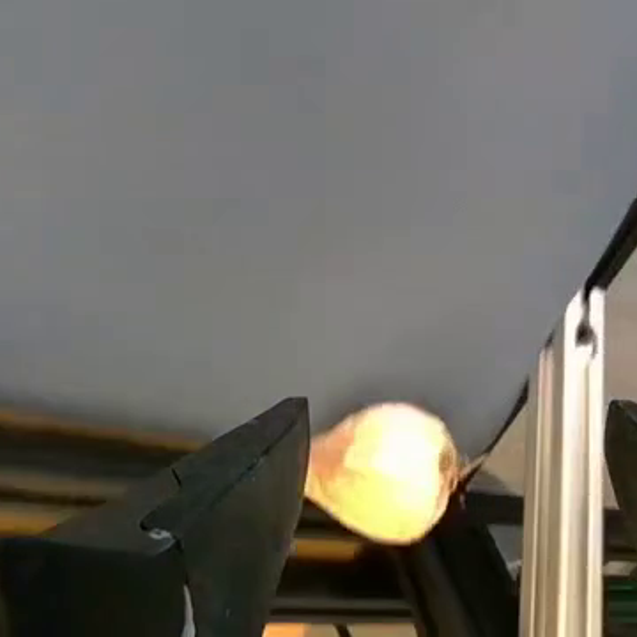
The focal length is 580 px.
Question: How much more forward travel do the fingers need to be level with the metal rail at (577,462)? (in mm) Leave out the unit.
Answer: 75

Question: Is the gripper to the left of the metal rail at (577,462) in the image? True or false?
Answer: True

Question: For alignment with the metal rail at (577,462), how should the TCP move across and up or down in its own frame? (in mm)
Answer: right by 56 / down by 57

